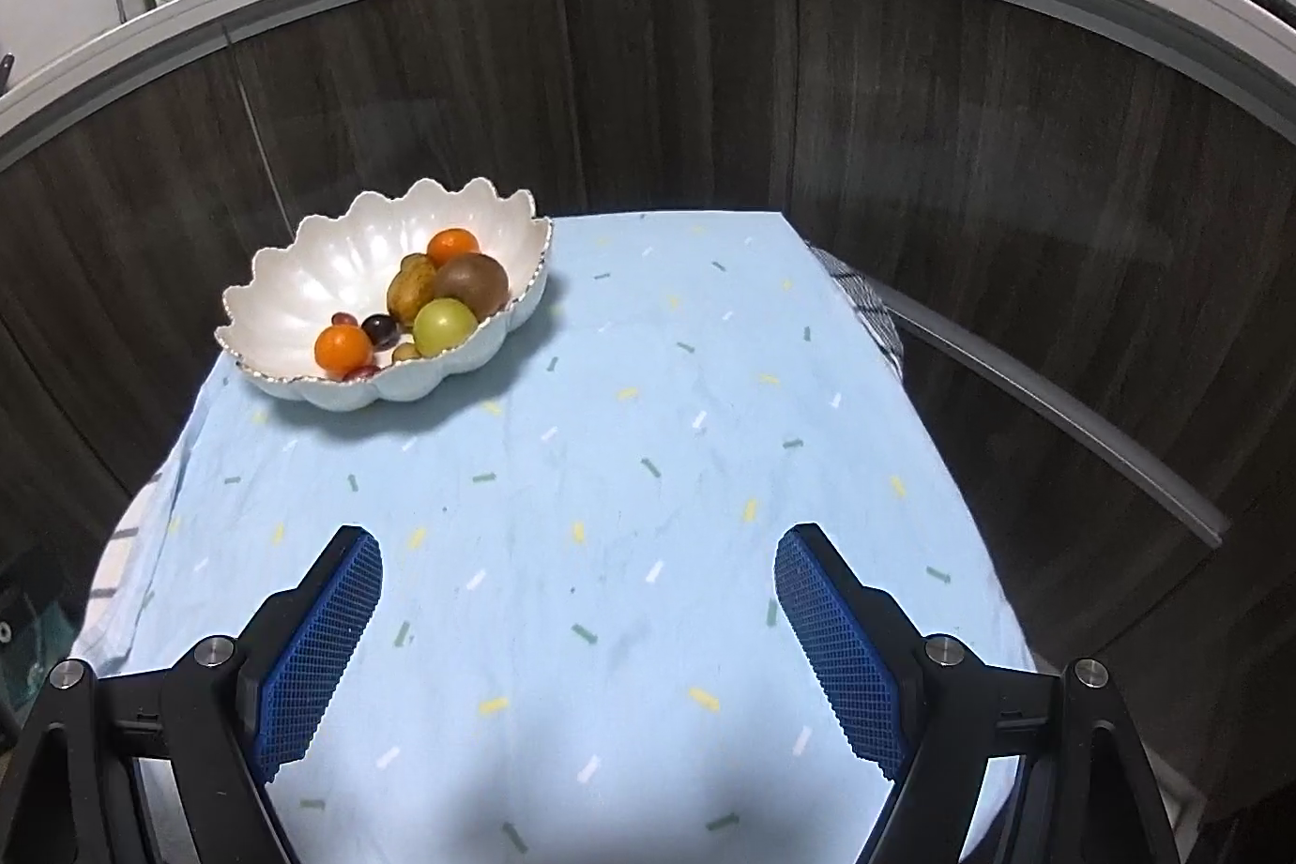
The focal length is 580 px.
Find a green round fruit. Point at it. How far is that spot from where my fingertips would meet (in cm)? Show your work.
Where the fingertips would meet: pixel (581, 533), depth ≈ 12.9 cm
Green round fruit: pixel (446, 321), depth ≈ 39.6 cm
Forward = object depth - fingertip depth = 39.6 - 12.9 = 26.7 cm
Right of the fingertips ≈ -9.2 cm
Down from the fingertips ≈ -7.3 cm
Distance = √(forward² + right² + down²) = √(26.7² + (-9.2)² + (-7.3)²) = 29.2 cm
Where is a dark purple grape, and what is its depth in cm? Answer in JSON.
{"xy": [383, 329], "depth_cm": 43.5}
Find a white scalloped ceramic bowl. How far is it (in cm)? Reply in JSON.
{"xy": [342, 262], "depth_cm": 52.0}
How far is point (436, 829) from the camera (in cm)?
19.4
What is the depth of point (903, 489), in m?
0.299
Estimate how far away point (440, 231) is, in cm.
53.7
